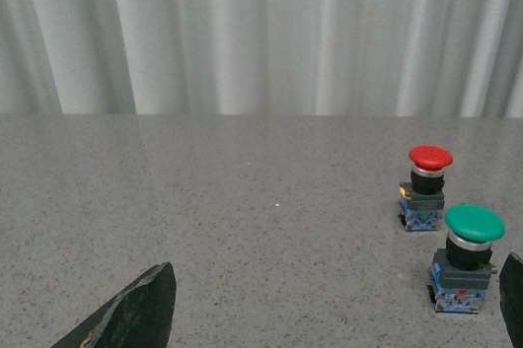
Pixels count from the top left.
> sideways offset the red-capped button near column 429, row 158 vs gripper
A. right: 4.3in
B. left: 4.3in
A. right: 4.3in
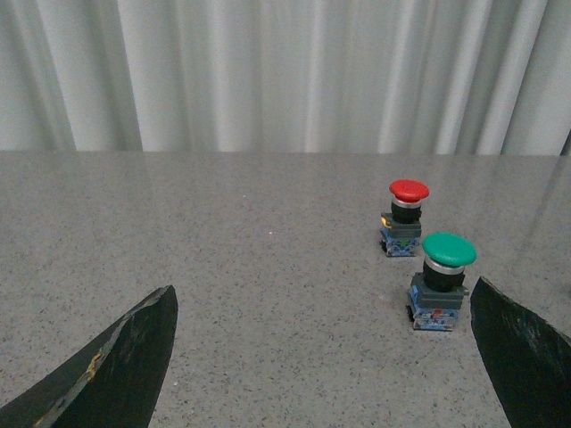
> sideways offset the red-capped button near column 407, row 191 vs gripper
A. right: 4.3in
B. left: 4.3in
A. right: 4.3in
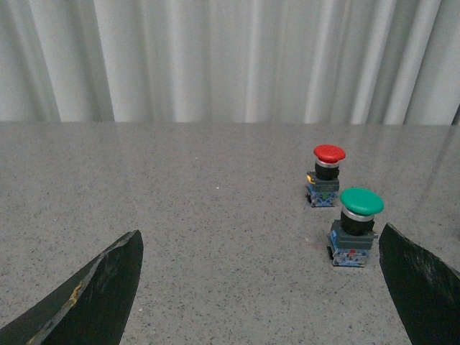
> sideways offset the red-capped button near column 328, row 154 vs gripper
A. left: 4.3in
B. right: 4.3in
B. right: 4.3in
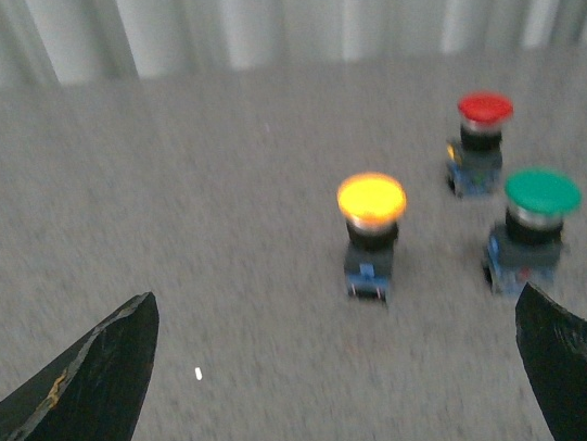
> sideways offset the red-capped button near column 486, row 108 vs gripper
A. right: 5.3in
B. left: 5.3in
A. right: 5.3in
